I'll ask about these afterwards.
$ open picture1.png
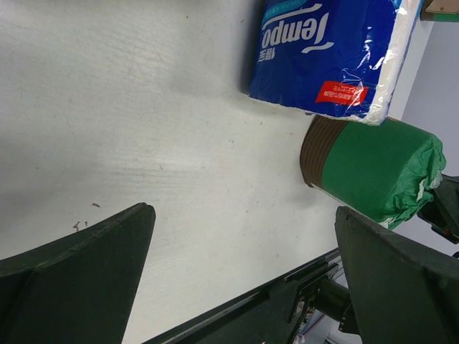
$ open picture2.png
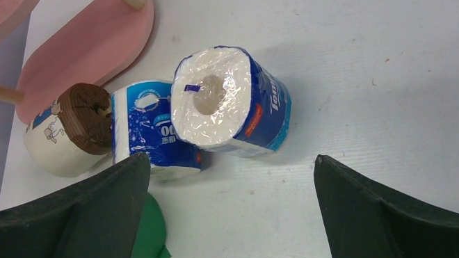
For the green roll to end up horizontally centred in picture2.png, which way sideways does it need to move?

right

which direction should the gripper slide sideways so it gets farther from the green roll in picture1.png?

left

